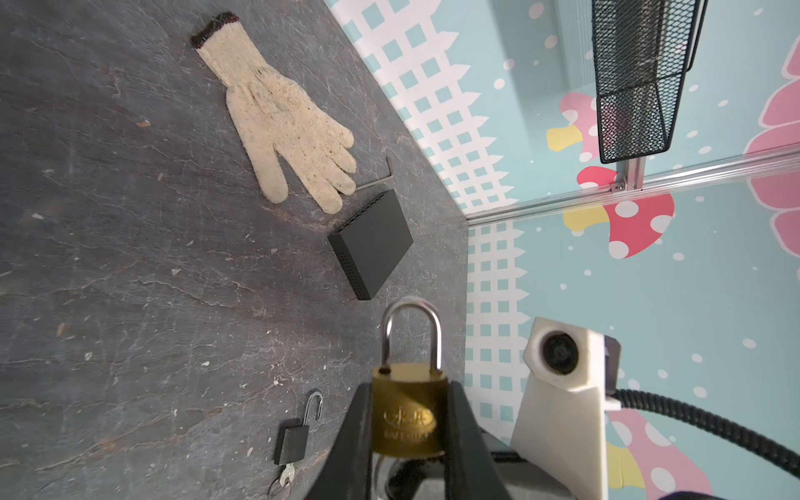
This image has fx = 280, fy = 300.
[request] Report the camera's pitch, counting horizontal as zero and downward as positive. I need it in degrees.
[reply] 32 deg
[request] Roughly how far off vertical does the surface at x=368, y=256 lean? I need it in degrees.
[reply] 89 deg
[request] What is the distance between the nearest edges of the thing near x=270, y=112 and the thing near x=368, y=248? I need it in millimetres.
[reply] 20 millimeters
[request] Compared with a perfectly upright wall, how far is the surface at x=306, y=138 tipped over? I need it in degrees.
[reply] 84 deg
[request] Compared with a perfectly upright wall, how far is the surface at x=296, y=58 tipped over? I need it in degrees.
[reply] 90 deg
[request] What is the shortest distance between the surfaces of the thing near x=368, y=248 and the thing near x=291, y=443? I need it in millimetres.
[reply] 120 millimeters
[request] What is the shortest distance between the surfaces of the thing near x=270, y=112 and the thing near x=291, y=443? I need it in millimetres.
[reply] 197 millimeters
